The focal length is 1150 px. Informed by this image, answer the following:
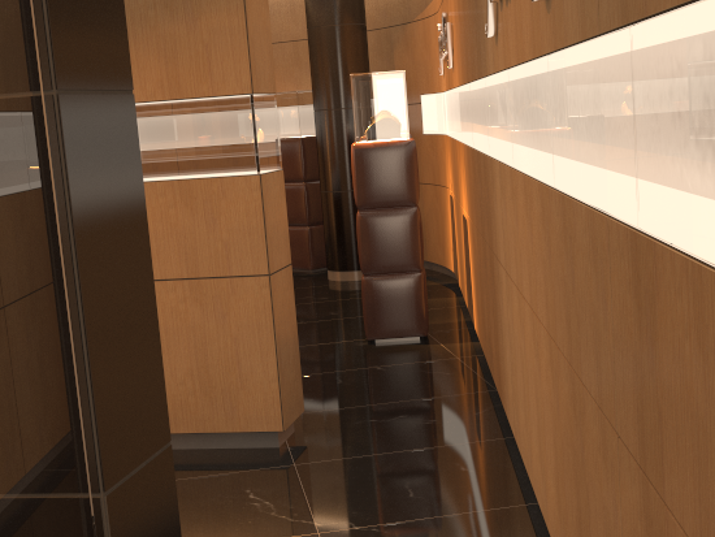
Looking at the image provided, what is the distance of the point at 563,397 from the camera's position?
3.61m

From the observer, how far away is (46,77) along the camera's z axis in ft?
7.97

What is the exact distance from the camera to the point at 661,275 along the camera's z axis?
2.10 metres

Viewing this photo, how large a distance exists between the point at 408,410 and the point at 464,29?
2385 millimetres

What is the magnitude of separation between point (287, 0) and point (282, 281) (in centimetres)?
805

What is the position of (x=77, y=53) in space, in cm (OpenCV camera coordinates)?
(-61, -46, 253)

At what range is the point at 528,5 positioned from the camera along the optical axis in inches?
150

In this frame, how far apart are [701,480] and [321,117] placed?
10189mm

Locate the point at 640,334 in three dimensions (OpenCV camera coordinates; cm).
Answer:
(58, 14, 233)

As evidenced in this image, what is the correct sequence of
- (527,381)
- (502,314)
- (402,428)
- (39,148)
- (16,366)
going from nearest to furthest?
(16,366) < (39,148) < (527,381) < (502,314) < (402,428)

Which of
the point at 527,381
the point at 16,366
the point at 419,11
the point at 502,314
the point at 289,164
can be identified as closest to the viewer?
the point at 16,366

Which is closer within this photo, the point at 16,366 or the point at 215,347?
the point at 16,366

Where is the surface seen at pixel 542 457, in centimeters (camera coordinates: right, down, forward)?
(71, 72, 435)

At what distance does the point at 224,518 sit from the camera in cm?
509

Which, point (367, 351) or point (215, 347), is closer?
point (215, 347)

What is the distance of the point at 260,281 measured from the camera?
595 cm

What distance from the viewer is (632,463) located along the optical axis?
2510 millimetres

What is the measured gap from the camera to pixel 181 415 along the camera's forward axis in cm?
615

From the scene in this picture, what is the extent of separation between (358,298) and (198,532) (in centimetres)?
600

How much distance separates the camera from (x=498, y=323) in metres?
6.09

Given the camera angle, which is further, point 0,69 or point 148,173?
point 148,173

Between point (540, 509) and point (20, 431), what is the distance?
10.4 ft

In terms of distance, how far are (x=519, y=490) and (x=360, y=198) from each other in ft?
12.3
